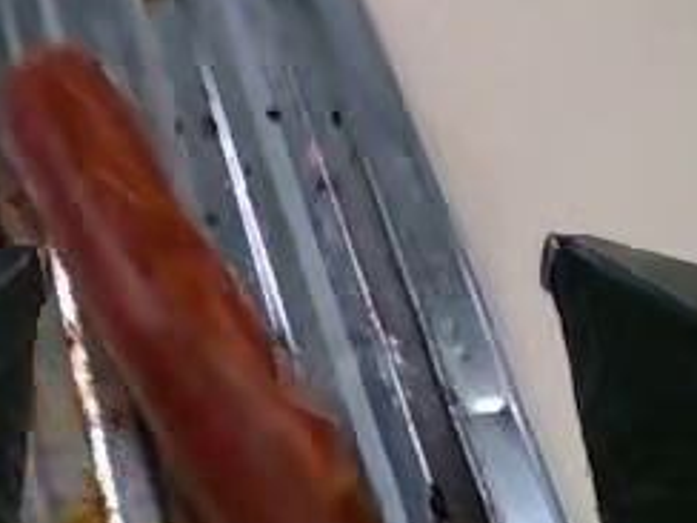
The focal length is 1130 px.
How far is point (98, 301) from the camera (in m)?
0.129
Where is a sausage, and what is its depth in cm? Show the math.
Pixel: (238, 435)
Endpoints: (173, 466), (306, 394)
Apparent size = sqrt((306 - 173)^2 + (466 - 394)^2) = 151 px
Actual size ≈ 1.7 cm
Depth = focal length * actual size / apparent size = 1130 * 1.7 / 151 = 12.7 cm
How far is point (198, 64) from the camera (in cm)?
15.0
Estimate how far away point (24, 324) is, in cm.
11.0
